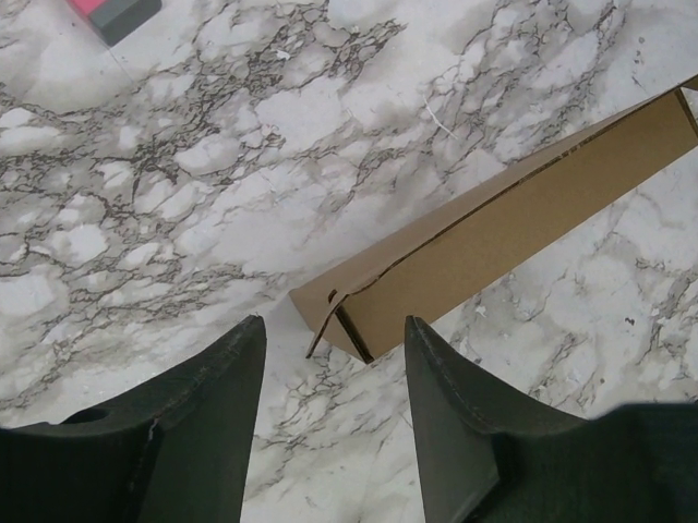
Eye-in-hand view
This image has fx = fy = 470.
Need depth of the spot at pixel x=548, y=240 from the camera. -> Depth: 20.2 cm.
Need depth of the spot at pixel x=508, y=278 from the camera. -> Depth: 34.5 cm.
Need depth of the spot at pixel x=171, y=34 from the camera. -> Depth: 29.8 cm.
Need depth of the spot at pixel x=370, y=496 from the camera. -> Depth: 31.4 cm.
Need depth of the spot at pixel x=64, y=97 from the camera. -> Depth: 28.2 cm.
Need depth of the spot at pixel x=581, y=306 from the camera. -> Depth: 35.8 cm.
Please tell me the depth of the spot at pixel x=658, y=433 as seen from the camera. -> About 3.3 cm from the camera.
How long would a straight line from the spot at pixel x=658, y=433 to the spot at pixel x=581, y=306 be? -> Somewhere around 36.2 cm.
